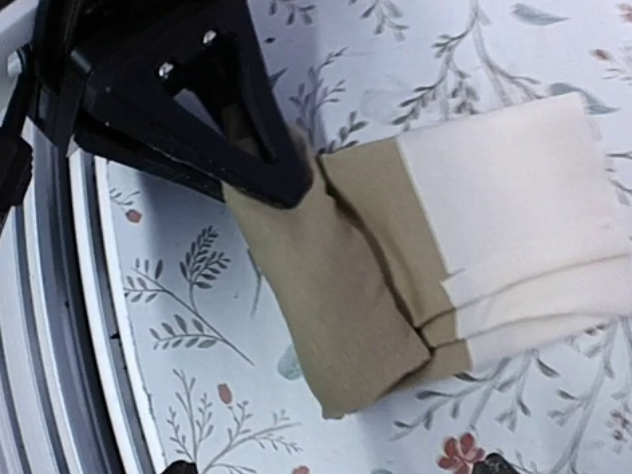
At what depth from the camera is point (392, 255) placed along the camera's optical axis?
157 millimetres

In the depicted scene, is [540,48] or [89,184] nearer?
[540,48]

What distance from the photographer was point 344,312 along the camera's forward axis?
146mm

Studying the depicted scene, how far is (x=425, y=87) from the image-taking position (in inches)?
7.00

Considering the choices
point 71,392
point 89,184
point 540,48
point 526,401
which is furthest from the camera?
point 89,184

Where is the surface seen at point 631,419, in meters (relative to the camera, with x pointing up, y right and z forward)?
(-0.071, 0.123, 0.139)

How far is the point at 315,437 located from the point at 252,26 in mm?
152

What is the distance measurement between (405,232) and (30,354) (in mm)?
188

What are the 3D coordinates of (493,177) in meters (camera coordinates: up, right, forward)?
(0.022, 0.065, 0.159)

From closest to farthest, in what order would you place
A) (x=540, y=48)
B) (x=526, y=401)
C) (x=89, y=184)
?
1. (x=526, y=401)
2. (x=540, y=48)
3. (x=89, y=184)

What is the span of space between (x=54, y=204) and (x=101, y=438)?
12.4 centimetres

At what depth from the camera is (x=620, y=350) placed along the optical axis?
14.5cm

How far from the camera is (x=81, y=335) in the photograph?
207 millimetres

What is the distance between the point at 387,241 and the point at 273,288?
0.043m

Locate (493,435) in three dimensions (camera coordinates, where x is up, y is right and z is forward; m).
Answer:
(-0.074, 0.066, 0.150)

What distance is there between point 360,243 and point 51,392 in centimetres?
16.5

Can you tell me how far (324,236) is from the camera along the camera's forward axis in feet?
0.512

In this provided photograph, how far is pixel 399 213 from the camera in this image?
0.518 ft

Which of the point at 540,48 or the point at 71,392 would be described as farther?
the point at 71,392

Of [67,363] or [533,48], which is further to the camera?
[67,363]

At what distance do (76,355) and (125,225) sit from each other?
7.2 centimetres

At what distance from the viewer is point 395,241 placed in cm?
15.6

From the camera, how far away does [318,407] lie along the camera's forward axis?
0.539 feet
